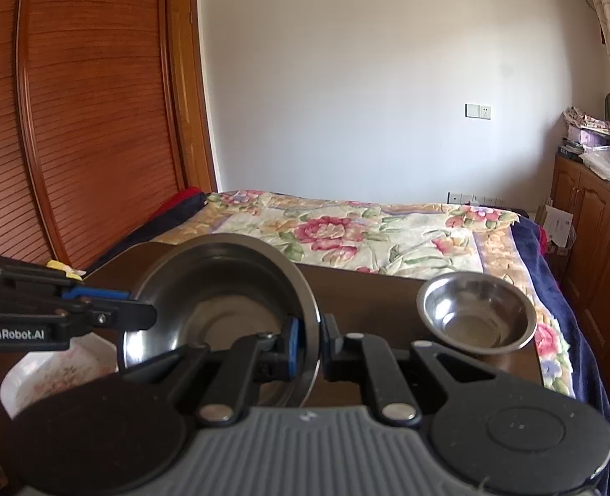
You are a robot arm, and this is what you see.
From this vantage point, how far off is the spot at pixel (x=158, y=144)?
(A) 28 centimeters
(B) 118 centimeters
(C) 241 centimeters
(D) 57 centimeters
B
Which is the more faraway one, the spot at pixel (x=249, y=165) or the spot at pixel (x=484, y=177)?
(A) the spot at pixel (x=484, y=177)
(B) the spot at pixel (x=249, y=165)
B
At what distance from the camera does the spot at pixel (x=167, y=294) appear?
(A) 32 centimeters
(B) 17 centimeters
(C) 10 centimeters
B
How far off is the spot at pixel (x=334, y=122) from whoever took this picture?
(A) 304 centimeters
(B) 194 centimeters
B
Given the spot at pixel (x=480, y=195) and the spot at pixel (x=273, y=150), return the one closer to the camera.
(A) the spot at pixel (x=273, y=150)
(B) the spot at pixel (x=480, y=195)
B
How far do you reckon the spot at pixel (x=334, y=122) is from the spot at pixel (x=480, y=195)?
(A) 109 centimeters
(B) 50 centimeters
A
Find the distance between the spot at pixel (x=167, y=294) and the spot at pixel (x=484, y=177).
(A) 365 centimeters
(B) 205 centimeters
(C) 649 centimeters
B
